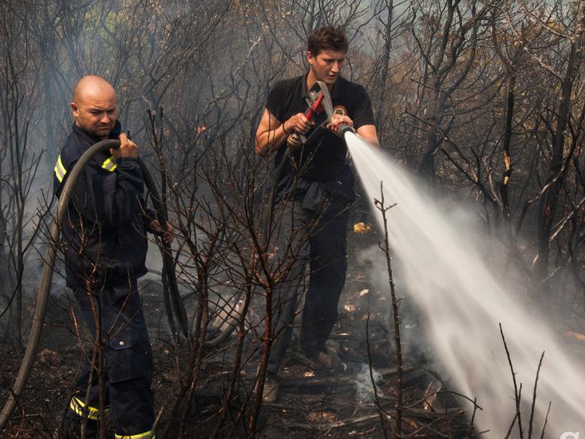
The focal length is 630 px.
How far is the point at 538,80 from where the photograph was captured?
265 inches

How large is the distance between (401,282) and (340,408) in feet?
6.26

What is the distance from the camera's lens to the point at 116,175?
10.1 feet

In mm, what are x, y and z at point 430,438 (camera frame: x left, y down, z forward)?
(-782, 1242, 3511)

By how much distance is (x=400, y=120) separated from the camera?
7471 millimetres

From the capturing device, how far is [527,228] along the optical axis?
23.0 feet

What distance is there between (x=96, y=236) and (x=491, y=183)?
2.81 m

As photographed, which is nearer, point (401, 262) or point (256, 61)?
point (401, 262)

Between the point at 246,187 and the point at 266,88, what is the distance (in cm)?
611

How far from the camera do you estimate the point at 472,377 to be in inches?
148

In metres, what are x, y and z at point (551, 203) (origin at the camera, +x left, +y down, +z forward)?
(-1.62, -0.10, 3.85)

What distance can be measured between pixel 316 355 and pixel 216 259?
2336 millimetres

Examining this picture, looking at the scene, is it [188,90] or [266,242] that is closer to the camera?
[266,242]

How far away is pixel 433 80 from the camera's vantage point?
21.9 feet

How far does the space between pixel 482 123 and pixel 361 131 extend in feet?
18.5

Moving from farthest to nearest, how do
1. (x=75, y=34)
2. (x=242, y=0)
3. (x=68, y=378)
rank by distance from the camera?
(x=242, y=0)
(x=75, y=34)
(x=68, y=378)

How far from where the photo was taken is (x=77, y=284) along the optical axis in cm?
318

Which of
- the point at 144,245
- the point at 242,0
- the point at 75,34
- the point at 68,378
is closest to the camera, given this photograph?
the point at 144,245

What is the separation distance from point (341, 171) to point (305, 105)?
48cm

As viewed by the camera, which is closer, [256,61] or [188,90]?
[188,90]

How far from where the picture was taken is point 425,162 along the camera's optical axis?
21.1ft

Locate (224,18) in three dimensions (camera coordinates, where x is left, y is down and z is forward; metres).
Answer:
(1.19, -3.53, 11.24)

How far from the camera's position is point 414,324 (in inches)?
195
